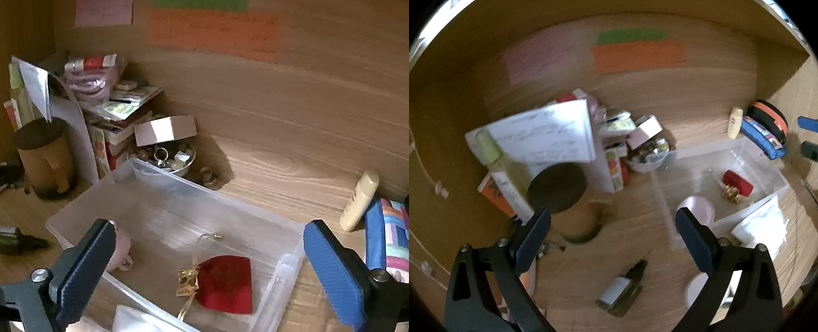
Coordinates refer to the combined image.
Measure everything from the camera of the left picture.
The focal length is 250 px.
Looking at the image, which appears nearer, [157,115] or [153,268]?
[153,268]

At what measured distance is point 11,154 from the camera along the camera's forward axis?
0.419m

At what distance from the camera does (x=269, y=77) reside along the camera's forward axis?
324mm

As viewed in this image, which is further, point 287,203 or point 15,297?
point 287,203

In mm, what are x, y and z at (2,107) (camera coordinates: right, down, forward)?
(-401, -109, 366)

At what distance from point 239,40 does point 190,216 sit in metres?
0.258

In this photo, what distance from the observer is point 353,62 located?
0.860 ft

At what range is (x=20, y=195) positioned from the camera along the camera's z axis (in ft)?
1.203

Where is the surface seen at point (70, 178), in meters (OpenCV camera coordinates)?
(-0.222, 0.023, 0.375)

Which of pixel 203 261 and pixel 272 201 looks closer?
pixel 203 261

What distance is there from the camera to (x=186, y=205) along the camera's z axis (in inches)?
13.69

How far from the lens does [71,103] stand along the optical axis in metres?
0.319

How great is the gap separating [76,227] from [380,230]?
39.4 cm

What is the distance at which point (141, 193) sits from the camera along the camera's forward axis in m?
0.396

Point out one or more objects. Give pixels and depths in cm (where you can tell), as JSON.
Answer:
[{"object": "brown cylindrical wooden container", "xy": [45, 158], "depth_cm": 31.6}, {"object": "cream tube", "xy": [358, 200], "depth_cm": 30.9}, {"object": "clear rectangular plastic bin", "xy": [172, 193]}, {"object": "gold bow", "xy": [187, 283], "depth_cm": 25.3}, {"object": "wood-grain tabletop", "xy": [294, 170], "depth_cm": 38.4}, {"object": "blue patterned pouch", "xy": [391, 235], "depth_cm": 24.8}]

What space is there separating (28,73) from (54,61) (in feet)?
0.430

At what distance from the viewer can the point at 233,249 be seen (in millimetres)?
321

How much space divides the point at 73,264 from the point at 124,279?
23.2cm
